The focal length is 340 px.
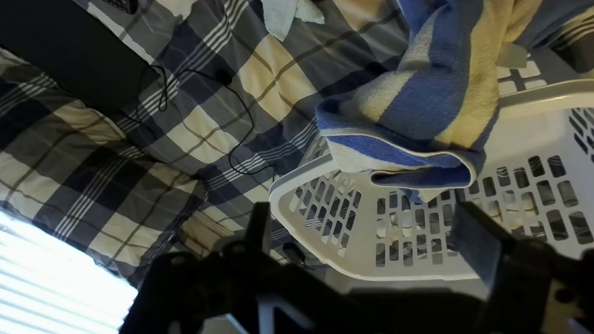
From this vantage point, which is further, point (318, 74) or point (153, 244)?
point (153, 244)

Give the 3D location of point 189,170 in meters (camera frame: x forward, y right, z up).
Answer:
(1.026, -0.330, -0.003)

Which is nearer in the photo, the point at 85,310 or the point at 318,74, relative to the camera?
the point at 318,74

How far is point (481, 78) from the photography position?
400 mm

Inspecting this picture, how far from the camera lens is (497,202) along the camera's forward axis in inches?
29.56

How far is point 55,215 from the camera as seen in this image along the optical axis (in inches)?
36.32

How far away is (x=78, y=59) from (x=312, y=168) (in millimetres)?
613

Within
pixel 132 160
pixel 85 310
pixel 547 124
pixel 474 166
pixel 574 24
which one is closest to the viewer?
pixel 474 166

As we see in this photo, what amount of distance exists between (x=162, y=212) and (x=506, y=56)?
3.041 ft

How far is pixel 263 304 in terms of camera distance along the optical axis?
0.10 metres

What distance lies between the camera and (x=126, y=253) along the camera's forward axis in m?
1.03

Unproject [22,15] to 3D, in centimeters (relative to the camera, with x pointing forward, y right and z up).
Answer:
(70.9, -57.6, 32.0)

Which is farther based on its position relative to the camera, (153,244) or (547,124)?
(153,244)

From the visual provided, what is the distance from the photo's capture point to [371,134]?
43.0cm

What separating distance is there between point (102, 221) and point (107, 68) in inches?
17.11

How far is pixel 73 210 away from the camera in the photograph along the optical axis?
3.035 ft

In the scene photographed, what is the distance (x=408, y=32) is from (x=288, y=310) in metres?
0.59

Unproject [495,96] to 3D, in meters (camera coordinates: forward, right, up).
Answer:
(0.398, 0.230, 0.085)

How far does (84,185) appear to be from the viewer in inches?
35.90

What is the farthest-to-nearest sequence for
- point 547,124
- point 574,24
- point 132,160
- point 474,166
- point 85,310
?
point 85,310 → point 132,160 → point 547,124 → point 574,24 → point 474,166

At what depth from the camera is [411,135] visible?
438 millimetres

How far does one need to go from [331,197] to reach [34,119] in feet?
2.53

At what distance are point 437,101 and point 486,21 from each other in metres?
0.11
